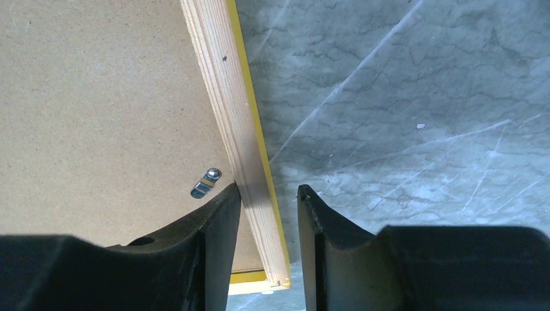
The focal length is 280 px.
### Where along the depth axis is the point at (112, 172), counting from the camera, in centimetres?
14.9 cm

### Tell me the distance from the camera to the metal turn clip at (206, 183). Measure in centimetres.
15.6 cm

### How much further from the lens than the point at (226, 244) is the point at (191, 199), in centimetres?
5.2 cm

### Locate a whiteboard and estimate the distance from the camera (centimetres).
This image doesn't seem to have a whiteboard in it.

